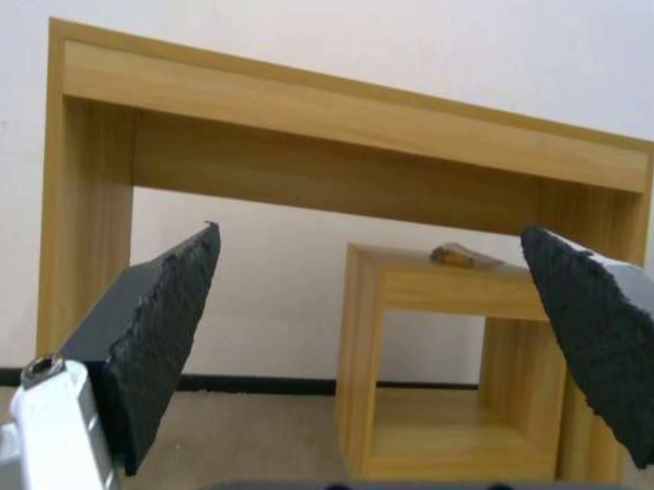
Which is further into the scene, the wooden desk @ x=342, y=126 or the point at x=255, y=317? the point at x=255, y=317
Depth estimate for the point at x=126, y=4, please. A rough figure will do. approximately 1.3 metres
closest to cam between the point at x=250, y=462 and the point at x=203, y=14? the point at x=250, y=462
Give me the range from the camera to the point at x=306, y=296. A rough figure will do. approximately 1.4 metres
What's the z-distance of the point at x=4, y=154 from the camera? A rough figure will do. approximately 1.2 metres
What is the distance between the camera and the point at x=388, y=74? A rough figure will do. approximately 1.4 metres
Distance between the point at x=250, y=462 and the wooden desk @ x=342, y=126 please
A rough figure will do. approximately 0.7 metres
